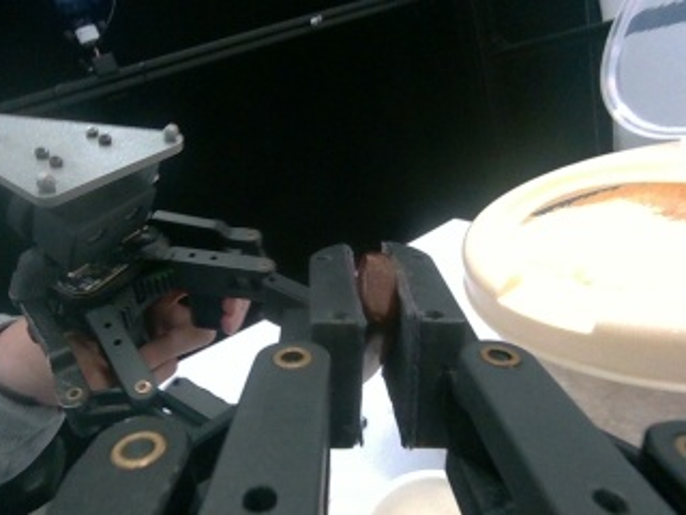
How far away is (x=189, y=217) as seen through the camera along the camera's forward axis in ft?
0.748

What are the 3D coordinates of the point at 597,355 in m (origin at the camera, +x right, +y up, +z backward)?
(0.087, -0.033, -0.162)

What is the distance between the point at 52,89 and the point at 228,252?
95.6 cm

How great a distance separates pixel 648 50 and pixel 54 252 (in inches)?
13.12

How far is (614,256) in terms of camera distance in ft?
0.694

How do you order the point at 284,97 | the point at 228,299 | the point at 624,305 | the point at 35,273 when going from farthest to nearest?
the point at 284,97 > the point at 228,299 > the point at 35,273 > the point at 624,305

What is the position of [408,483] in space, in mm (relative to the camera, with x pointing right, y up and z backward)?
(31, -107, -221)

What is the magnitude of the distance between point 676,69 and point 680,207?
0.258ft

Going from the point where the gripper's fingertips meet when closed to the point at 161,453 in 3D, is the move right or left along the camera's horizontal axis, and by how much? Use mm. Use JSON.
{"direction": "left", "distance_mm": 26}

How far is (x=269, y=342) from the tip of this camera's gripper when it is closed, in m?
0.424

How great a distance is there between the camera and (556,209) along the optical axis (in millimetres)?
272

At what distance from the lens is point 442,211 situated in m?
1.548

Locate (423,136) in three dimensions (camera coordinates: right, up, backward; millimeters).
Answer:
(246, 373, -1447)

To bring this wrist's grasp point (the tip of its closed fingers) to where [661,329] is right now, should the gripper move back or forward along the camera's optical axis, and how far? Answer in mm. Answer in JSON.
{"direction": "forward", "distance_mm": 38}

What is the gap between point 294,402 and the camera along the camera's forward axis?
0.200ft

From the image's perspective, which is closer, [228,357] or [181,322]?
[181,322]

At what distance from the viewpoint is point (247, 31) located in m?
1.107

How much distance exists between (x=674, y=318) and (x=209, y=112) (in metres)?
1.111

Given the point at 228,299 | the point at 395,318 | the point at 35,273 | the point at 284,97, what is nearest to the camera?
the point at 395,318

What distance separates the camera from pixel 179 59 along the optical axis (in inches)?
40.69

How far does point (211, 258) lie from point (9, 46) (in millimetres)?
998

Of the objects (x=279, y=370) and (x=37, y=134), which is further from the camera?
(x=37, y=134)

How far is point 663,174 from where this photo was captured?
0.859ft

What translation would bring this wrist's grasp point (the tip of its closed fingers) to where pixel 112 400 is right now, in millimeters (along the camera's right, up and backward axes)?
(-85, -44, -47)

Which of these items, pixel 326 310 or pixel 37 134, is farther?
pixel 37 134

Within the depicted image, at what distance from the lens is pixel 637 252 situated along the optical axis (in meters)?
0.222

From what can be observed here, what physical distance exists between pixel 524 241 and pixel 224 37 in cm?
105.4
